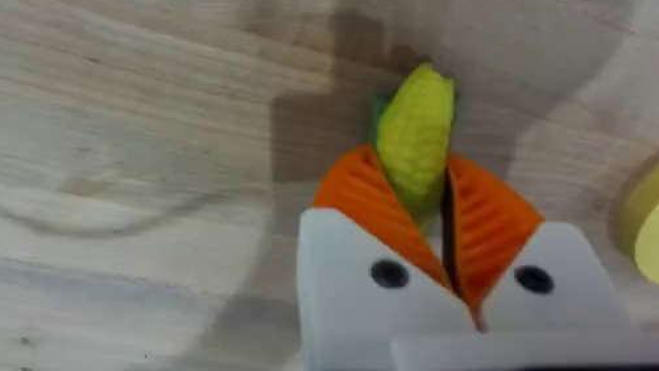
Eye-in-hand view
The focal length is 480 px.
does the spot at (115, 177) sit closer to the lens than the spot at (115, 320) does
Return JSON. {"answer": true}
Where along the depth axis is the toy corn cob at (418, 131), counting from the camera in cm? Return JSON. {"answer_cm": 17.7}
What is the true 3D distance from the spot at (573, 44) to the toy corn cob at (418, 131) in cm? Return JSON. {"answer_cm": 7.4}
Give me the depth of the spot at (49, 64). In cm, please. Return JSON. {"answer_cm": 16.8}
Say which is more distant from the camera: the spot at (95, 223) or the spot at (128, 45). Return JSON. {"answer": "spot at (95, 223)"}
